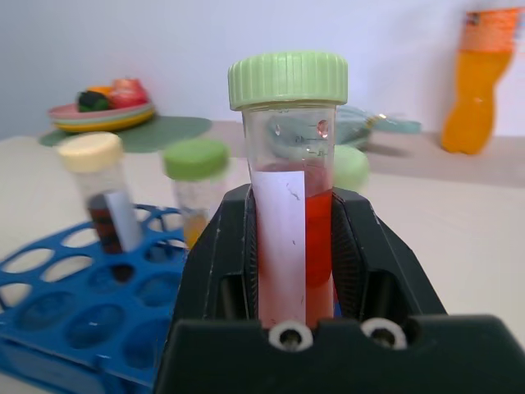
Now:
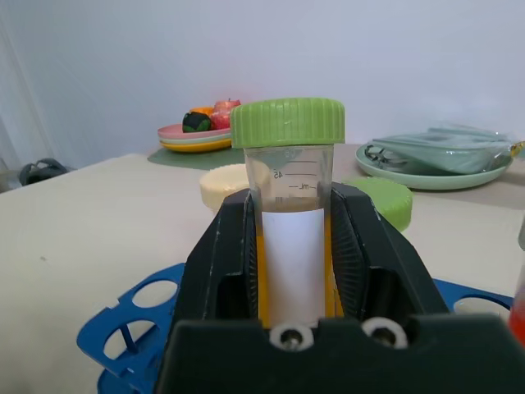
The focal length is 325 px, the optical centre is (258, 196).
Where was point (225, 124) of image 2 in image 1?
[124, 103]
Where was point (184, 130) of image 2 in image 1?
[80, 110]
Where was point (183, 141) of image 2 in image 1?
[80, 121]
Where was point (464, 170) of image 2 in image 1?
hidden
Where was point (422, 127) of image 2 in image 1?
hidden
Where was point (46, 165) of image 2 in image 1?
out of view
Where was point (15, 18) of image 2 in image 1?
out of view
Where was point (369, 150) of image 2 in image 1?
hidden
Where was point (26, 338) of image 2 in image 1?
out of view
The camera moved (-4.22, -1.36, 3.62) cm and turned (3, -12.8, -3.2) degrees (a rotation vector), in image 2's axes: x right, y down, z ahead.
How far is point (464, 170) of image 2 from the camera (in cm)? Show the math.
In image 1: hidden, so can't triangulate
Depth ≈ 37.1 cm
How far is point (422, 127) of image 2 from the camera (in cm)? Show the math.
In image 1: hidden, so can't triangulate
Depth ≈ 53.2 cm
